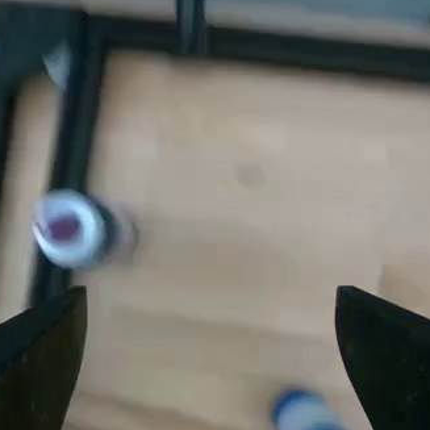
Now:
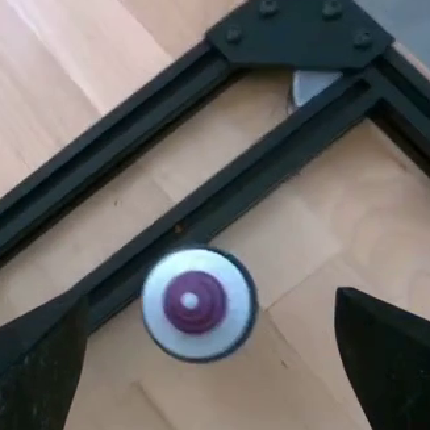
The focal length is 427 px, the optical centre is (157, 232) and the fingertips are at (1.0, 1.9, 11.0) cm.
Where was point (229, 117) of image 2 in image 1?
[33, 119]
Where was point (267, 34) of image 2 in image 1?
[10, 52]
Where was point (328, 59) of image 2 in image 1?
[53, 39]
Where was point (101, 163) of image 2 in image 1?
out of view
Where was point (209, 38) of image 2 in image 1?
out of view
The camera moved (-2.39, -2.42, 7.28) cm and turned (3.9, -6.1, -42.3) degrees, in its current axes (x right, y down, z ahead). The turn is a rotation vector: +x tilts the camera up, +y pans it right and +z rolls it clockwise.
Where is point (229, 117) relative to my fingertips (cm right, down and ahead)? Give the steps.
In image 1: (33, 119)
Lens distortion: small
With the camera's turn undone = (33, 119) rotated by (-3.9, 6.1, 42.3) degrees = (173, 112)
Shift in x = 173 - 229 = -56 px
Pixels from centre = 173 - 157 = 16 px
Depth = (focal length * move right - pixels from centre * move ahead) / shift = (427 * (-2.39) - 16 * 7.28) / (-56) = (-1020.53 - 116.48) / (-56) = -1137.01 / (-56) = 20.3 cm
Right of the camera = (x - centre x) * depth / focal length = (229 - 157) * 20.3 / 427 = 3.4 cm
Down from the camera = (y - centre y) * depth / focal length = (117 - 232) * 20.3 / 427 = -5.5 cm
From the fingertips = (right, down, depth) - fingertips = (3.4, -5.5, 20.3) - (1.0, 1.9, 11.0) = (2.4, -7.4, 9.3) cm
Would closing now pinch that exact spot? no
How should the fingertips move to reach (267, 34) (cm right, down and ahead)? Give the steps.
In image 1: (10, 52)
Lens distortion: small
With the camera's turn undone = (10, 52) rotated by (-3.9, 6.1, 42.3) degrees = (200, 51)
Shift in x = 200 - 267 = -67 px
Pixels from centre = 200 - 157 = 43 px
Depth = (focal length * move right - pixels from centre * move ahead) / shift = (427 * (-2.39) - 43 * 7.28) / (-67) = (-1020.53 - 313.04) / (-67) = -1333.57 / (-67) = 19.9 cm
Right of the camera = (x - centre x) * depth / focal length = (267 - 157) * 19.9 / 427 = 5.1 cm
Down from the camera = (y - centre y) * depth / focal length = (34 - 232) * 19.9 / 427 = -9.2 cm
From the fingertips = (right, down, depth) - fingertips = (5.1, -9.2, 19.9) - (1.0, 1.9, 11.0) = (4.1, -11.1, 8.9) cm
Would closing now pinch that exact spot? no
